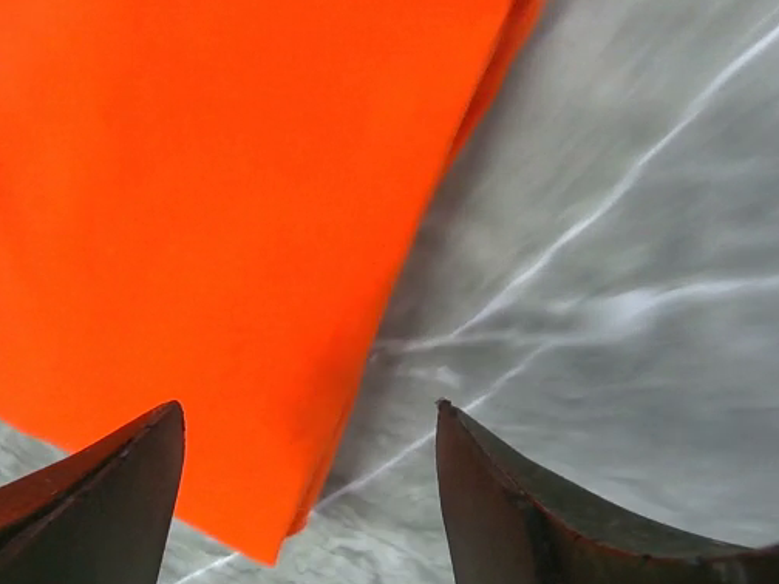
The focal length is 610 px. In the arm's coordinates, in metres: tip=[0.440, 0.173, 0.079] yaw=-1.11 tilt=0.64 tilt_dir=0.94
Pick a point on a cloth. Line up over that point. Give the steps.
Cloth: pixel (116, 195)
Where the gripper would land: (354, 365)
Gap right in the image ≈ -0.078 m
Gap up in the image ≈ 0.049 m
Image right, in the arm's axes = (cos(yaw), sin(yaw)) = (cos(-1.11), sin(-1.11)) = (0.445, -0.896)
Image up, in the arm's axes = (-sin(yaw), cos(yaw)) = (0.896, 0.445)
Move = gap right × image right + gap up × image up = -0.078 × (0.445, -0.896) + 0.049 × (0.896, 0.445) = (0.009, 0.092) m
New position = tip + move = (0.440, 0.173) + (0.009, 0.092) = (0.449, 0.265) m
Distance to move = √(0.009² + 0.092²) = 0.092 m
Lined up before the move (within 0.02 m)? 0.092 ≥ 0.02, so no
